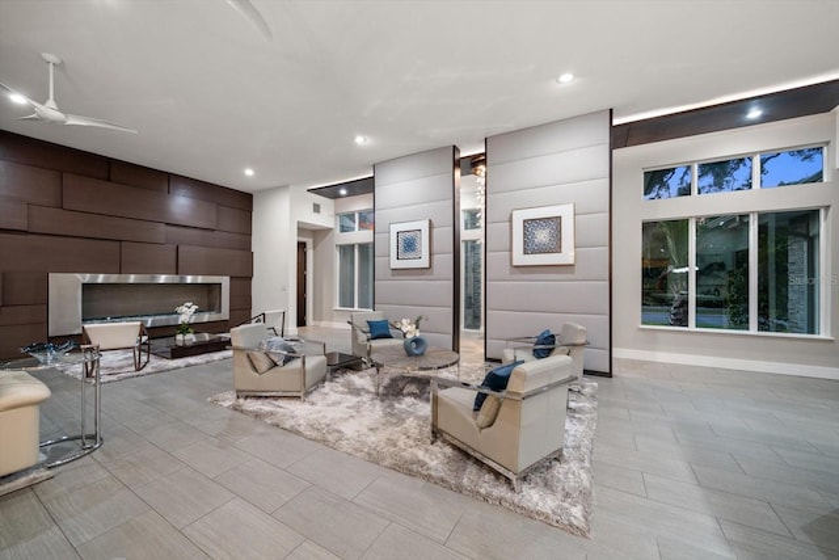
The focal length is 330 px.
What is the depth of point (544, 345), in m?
3.91
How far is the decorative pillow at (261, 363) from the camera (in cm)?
356.3
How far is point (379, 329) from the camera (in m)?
5.02
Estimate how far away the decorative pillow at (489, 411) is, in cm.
220.1
